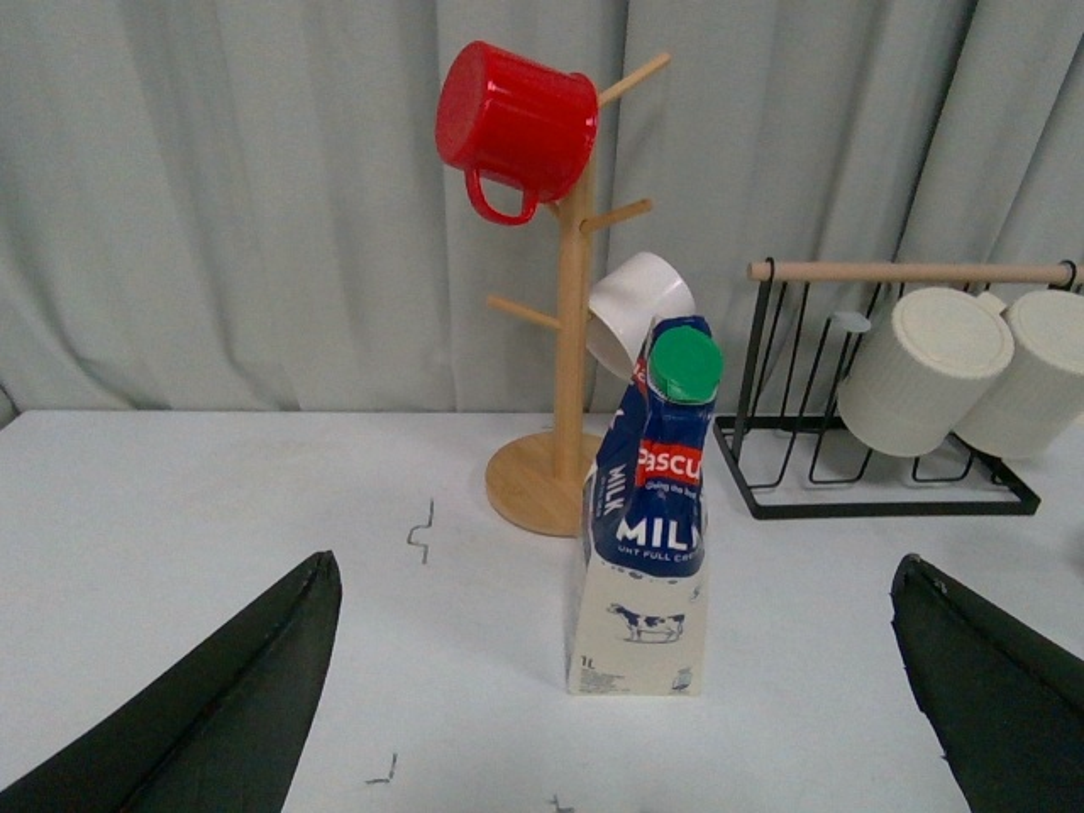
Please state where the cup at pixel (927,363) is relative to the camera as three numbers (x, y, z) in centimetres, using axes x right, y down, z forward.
(23.9, -3.3, 41.6)
